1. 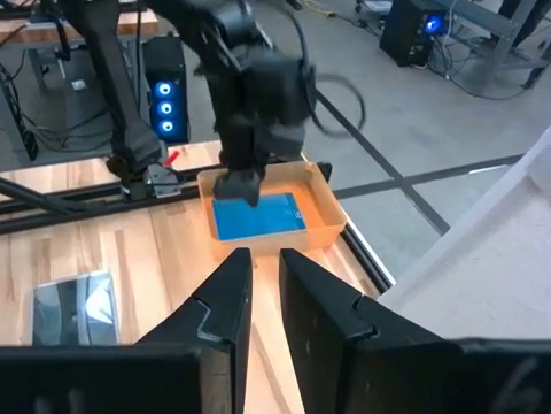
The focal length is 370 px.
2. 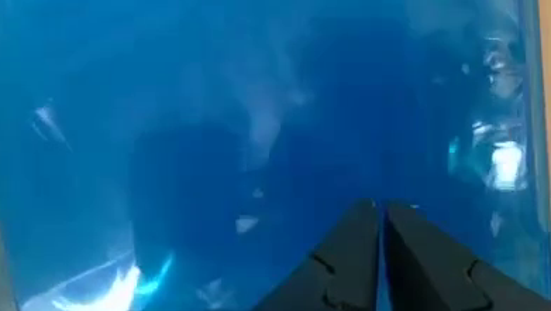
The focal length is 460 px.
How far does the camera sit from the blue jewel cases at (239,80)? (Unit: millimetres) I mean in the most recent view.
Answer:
Roughly 139 mm from the viewpoint.
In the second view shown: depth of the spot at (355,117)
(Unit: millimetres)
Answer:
Somewhere near 134 mm.
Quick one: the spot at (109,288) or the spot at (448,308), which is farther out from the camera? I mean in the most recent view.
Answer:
My answer is the spot at (109,288).
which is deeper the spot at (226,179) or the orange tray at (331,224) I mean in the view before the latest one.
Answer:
The orange tray at (331,224).
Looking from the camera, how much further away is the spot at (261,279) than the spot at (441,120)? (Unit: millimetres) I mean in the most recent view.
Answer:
It's 21 mm farther away.
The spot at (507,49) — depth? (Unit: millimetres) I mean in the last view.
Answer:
125 mm or so.
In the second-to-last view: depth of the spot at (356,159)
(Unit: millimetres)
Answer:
The camera is 2379 mm from the spot at (356,159).
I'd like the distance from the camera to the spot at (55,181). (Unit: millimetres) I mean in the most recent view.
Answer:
It's about 160 mm away.
